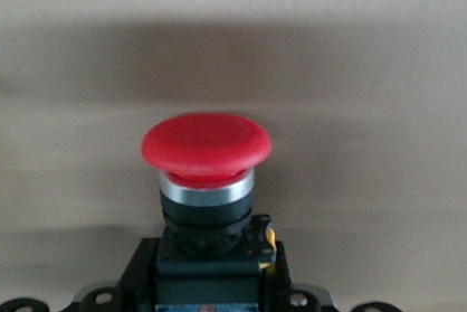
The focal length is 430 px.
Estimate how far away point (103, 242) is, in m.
0.167
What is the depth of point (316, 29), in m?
0.147
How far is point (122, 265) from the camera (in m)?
0.170
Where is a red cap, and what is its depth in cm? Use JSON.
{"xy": [203, 149], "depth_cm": 12.7}
